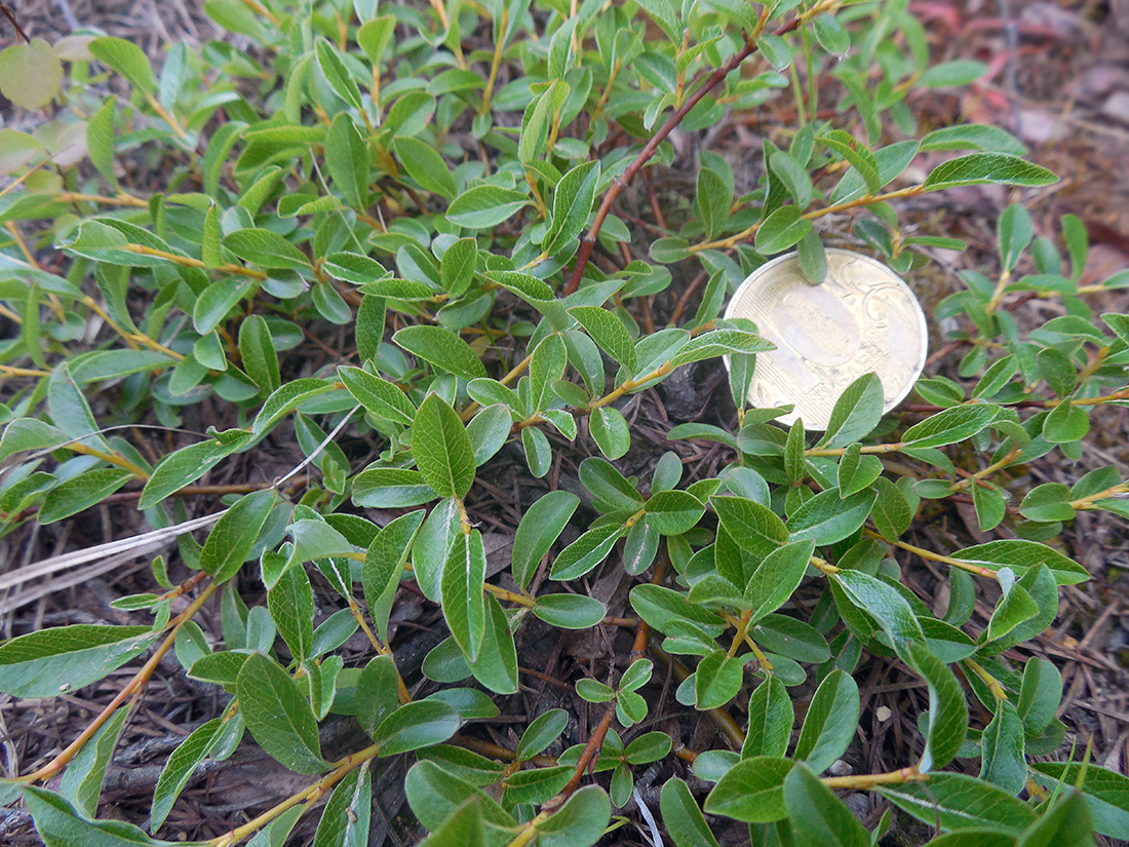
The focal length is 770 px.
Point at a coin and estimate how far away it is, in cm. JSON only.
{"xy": [831, 335], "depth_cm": 10.1}
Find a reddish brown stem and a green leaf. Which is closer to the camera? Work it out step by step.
Reddish brown stem: pixel (653, 147), depth: about 9.4 cm
Green leaf: pixel (960, 803), depth: about 6.2 cm
Depths: 6.2 < 9.4
Closer to the camera: green leaf
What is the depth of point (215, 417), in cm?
10.7
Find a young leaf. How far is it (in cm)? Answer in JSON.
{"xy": [465, 591], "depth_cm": 6.6}
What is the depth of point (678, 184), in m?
0.121
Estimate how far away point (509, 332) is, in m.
0.100
